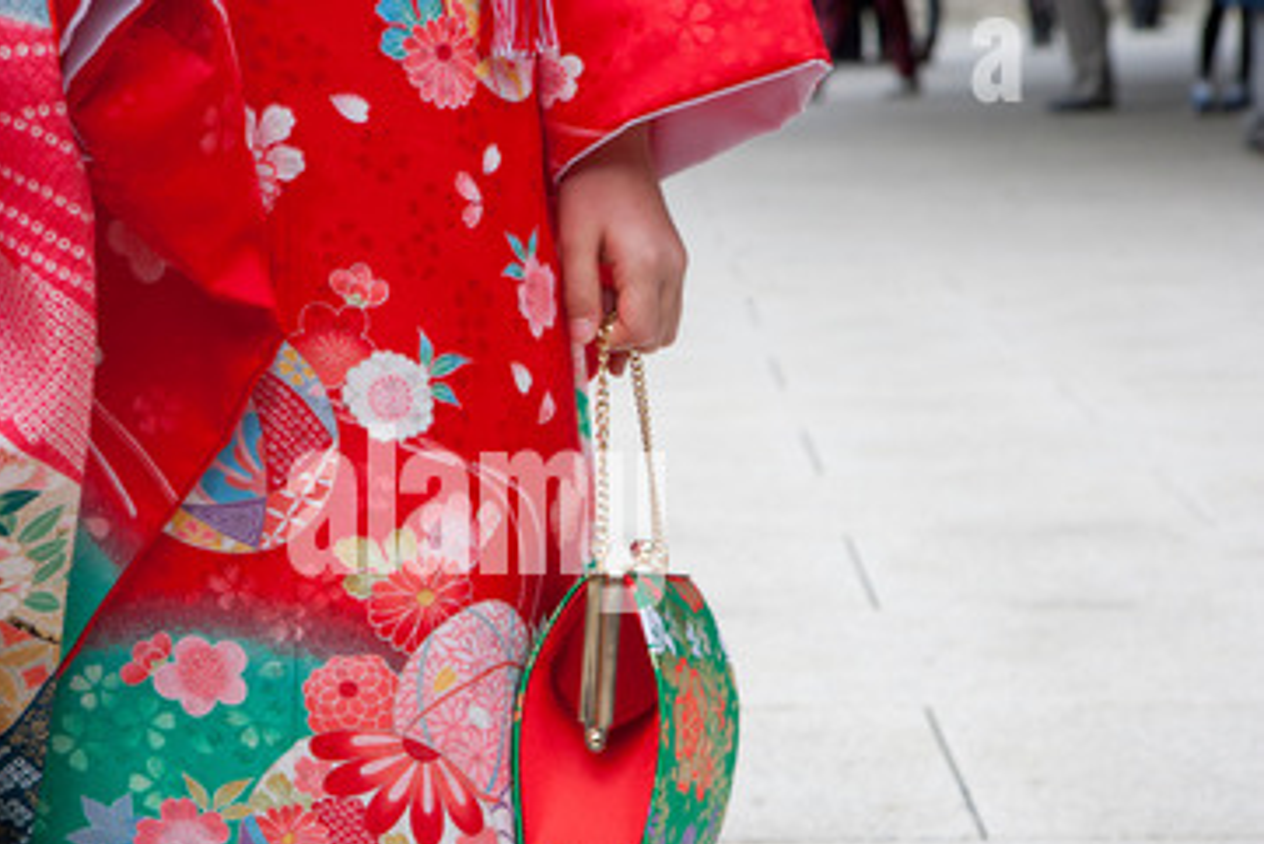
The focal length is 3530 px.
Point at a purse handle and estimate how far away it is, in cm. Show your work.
Position in the image: (603, 453)
Endpoints: (610, 316), (635, 569)
Size in pixels = sqrt((635 - 610)^2 + (569 - 316)^2) = 254 px
Physical size: about 14.6 cm
Distance = focal length * physical size / size in pixels = 3530 * 14.6 / 254 = 202.9 cm
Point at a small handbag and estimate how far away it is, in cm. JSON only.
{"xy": [624, 702], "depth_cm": 201.5}
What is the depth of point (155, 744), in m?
1.971
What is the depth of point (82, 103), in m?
1.813
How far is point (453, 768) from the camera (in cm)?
199.0
